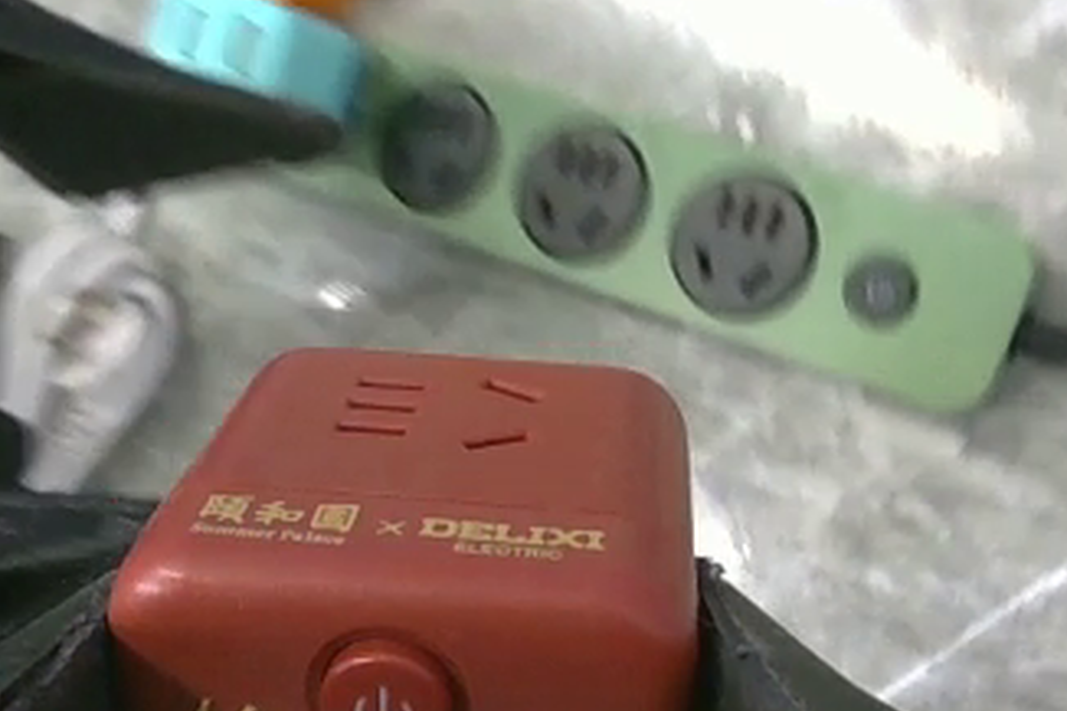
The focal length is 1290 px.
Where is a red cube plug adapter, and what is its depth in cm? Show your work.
Location: (410, 683)
Edges: (118, 666), (690, 703)
Size in pixels = sqrt((690 - 118)^2 + (703 - 666)^2) = 573 px
Physical size ≈ 5.4 cm
Depth = focal length * physical size / size in pixels = 1290 * 5.4 / 573 = 12.2 cm
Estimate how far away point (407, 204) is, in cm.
36.0
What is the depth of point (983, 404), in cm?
32.5
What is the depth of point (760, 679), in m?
0.109
